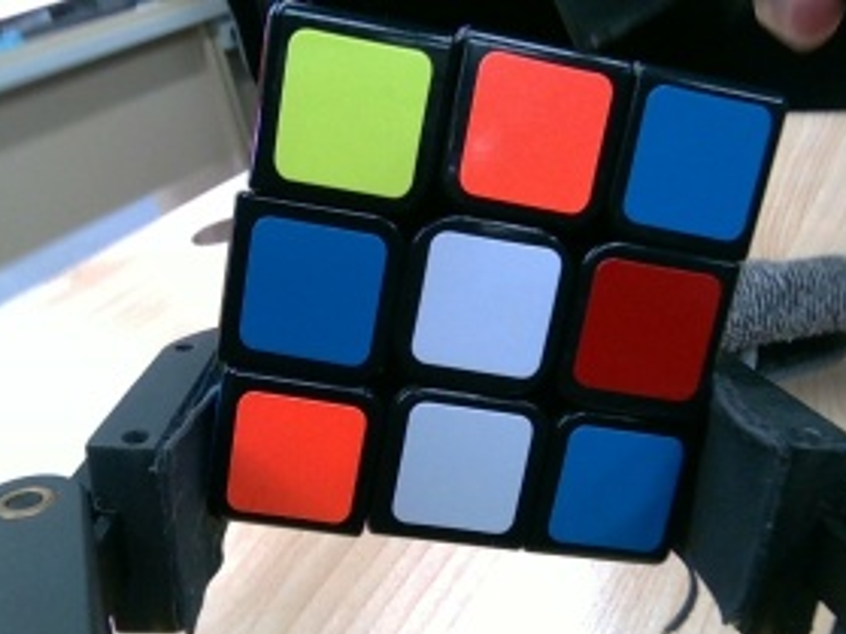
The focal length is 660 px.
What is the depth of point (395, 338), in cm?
8.4
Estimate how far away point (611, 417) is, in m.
0.09
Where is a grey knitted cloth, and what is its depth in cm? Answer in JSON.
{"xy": [814, 304], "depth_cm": 21.5}
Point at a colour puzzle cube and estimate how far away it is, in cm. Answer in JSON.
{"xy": [498, 207], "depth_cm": 8.0}
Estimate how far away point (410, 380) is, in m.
0.09
